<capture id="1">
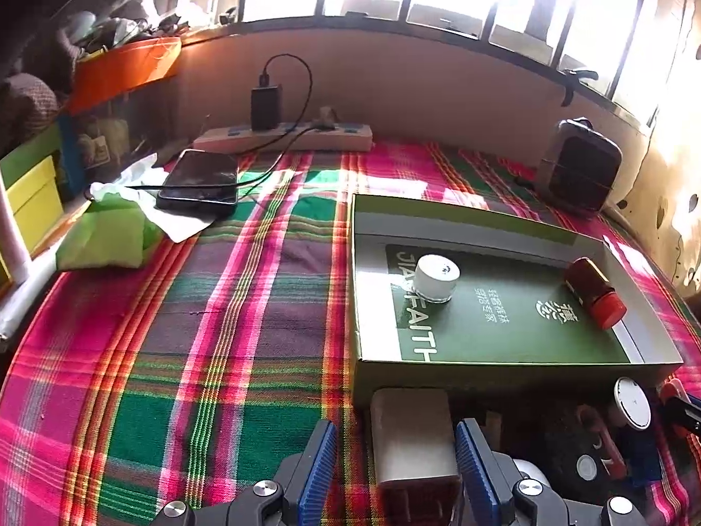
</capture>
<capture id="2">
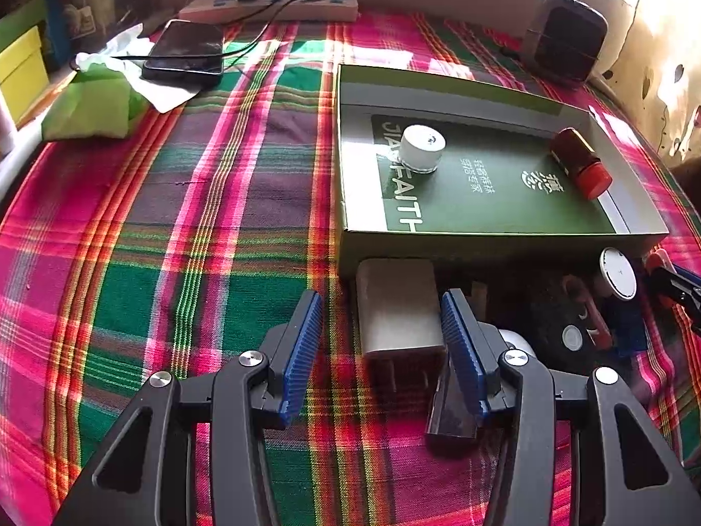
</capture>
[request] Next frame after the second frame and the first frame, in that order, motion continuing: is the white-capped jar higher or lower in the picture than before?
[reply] lower
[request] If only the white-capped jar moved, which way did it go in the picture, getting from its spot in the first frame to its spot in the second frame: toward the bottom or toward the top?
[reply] toward the top
